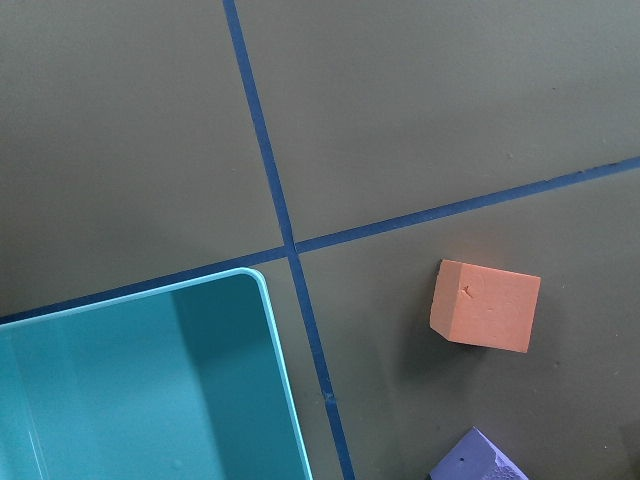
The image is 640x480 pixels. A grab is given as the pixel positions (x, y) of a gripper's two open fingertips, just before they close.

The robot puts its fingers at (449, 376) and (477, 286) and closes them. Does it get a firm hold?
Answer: No

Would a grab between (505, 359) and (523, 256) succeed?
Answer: Yes

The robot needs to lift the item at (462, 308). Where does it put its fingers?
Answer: [[468, 348], [486, 255]]

